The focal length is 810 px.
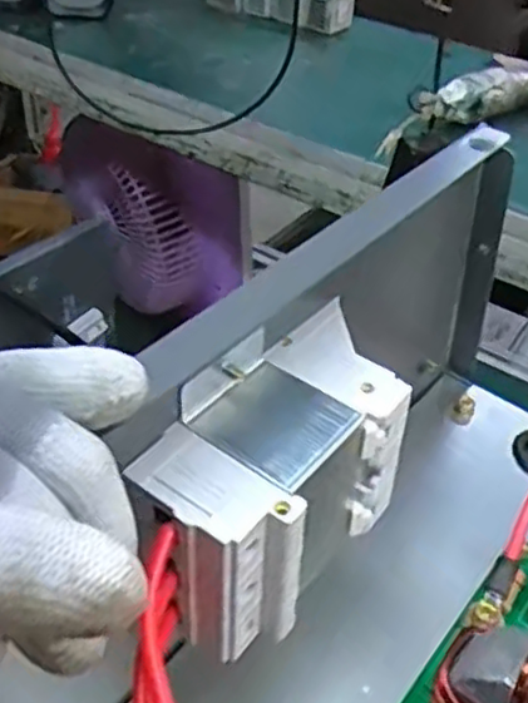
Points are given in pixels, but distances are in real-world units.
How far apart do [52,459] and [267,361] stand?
10.1cm

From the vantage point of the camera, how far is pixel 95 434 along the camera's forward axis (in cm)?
17.1

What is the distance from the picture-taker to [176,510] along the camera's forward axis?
203 mm

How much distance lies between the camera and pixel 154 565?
0.668ft

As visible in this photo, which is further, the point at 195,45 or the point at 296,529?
the point at 195,45

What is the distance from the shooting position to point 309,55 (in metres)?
0.84

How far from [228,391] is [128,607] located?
0.360 feet

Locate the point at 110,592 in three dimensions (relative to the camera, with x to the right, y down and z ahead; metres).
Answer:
(-0.023, 0.035, 0.125)

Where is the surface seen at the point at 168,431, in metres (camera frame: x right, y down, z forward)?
(-0.026, 0.021, 0.221)

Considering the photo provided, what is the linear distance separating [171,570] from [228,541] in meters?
0.03

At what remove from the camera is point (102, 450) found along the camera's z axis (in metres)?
0.17

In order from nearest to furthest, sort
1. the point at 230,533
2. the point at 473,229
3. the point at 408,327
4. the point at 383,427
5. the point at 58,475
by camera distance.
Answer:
1. the point at 58,475
2. the point at 230,533
3. the point at 383,427
4. the point at 473,229
5. the point at 408,327

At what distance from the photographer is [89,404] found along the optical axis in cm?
16.5

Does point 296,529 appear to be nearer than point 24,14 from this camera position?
Yes

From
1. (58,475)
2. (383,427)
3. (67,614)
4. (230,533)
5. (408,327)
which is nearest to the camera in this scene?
(67,614)

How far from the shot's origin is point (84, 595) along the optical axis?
12.2 cm

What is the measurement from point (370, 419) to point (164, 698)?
8.7 centimetres

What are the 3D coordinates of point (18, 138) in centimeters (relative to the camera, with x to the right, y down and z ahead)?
(-44.5, -38.6, 143.5)

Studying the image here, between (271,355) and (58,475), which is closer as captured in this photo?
(58,475)

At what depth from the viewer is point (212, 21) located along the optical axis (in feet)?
2.83

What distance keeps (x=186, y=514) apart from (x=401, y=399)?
0.238ft

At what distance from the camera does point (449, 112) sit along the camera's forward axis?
63.9cm

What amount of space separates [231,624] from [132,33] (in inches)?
30.85
